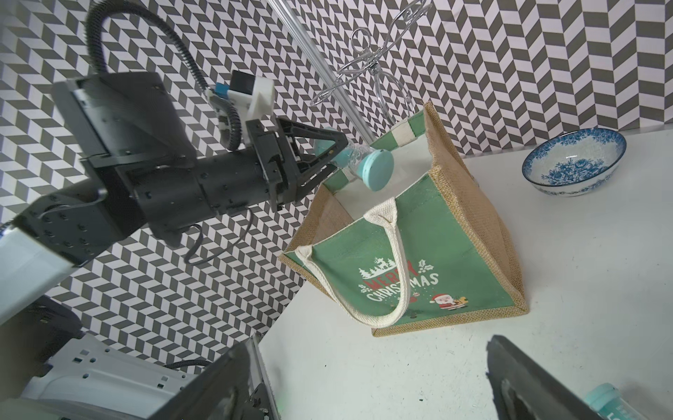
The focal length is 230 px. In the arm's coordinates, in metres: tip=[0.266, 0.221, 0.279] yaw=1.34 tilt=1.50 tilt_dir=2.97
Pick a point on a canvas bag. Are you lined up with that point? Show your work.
Canvas bag: pixel (433, 229)
Spot straight below the gripper: below the picture
Gap right in the picture ~ 0.040 m
Gap up in the picture ~ 0.154 m
Picture right, in the arm's axes = (cos(yaw), sin(yaw)) = (cos(1.34), sin(1.34)) = (0.229, 0.973)
Picture up, in the arm's axes = (-sin(yaw), cos(yaw)) = (-0.973, 0.229)
Move = gap right * picture right + gap up * picture up = 0.040 * (0.229, 0.973) + 0.154 * (-0.973, 0.229) = (-0.141, 0.074) m
Target = tip + move = (0.266, 0.221) + (-0.141, 0.074) = (0.125, 0.295) m
Distance to move = sqrt((-0.141)**2 + 0.074**2) = 0.159 m
Lined up (within 0.02 m)? 0.159 >= 0.02, so no
